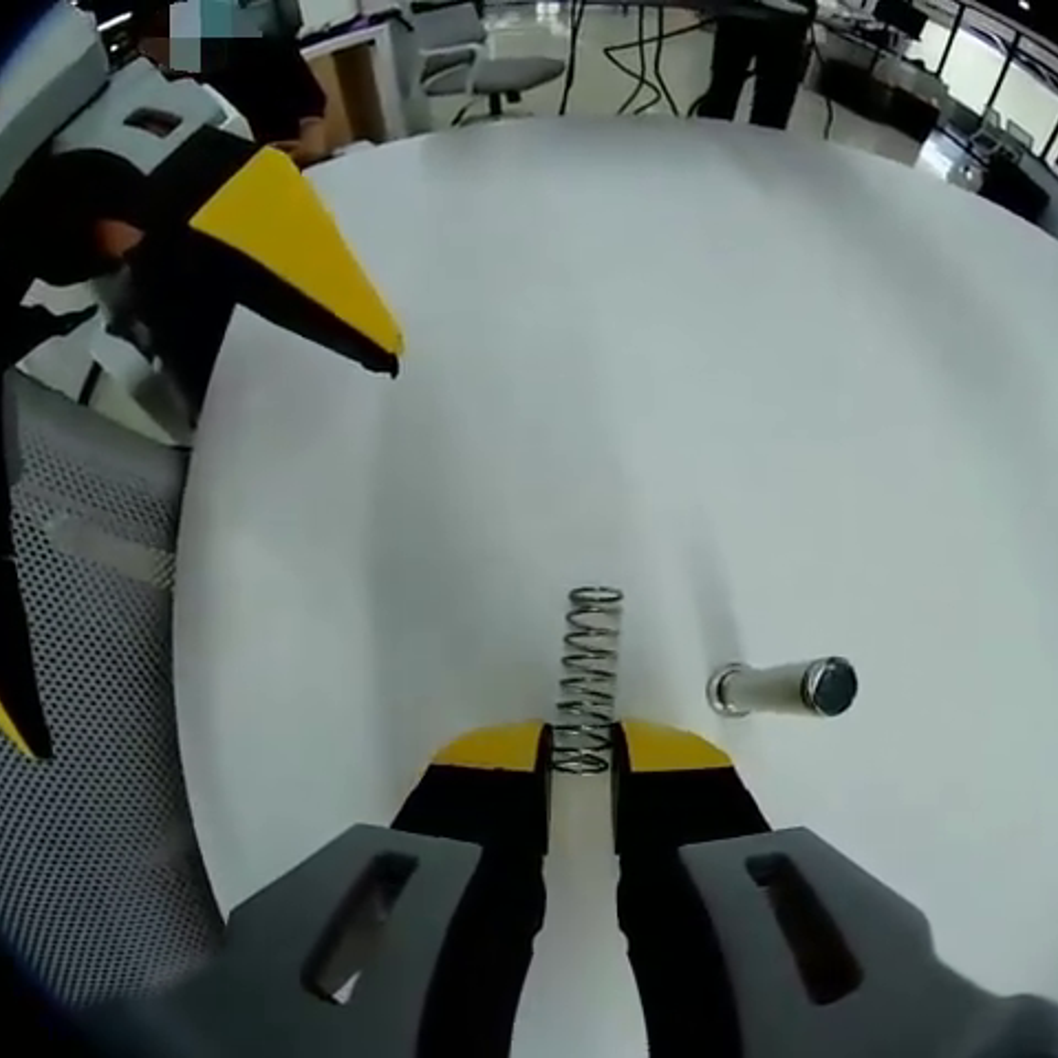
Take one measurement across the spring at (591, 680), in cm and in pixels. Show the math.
Physical span ≈ 1.6 cm
Edges: (561, 679), (616, 682)
Span in pixels = √((616 − 561)² + (682 − 679)²) = 55 px
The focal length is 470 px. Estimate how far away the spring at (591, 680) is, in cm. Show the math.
Distance = focal length × physical span ÷ span in pixels = 470 × 1.6 ÷ 55 = 13.7 cm
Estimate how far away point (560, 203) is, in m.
0.214
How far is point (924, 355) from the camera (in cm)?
18.0
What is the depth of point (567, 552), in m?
0.143
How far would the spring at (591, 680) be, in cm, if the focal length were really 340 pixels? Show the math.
Distance = focal length × physical span ÷ span in pixels = 340 × 1.6 ÷ 55 = 9.9 cm
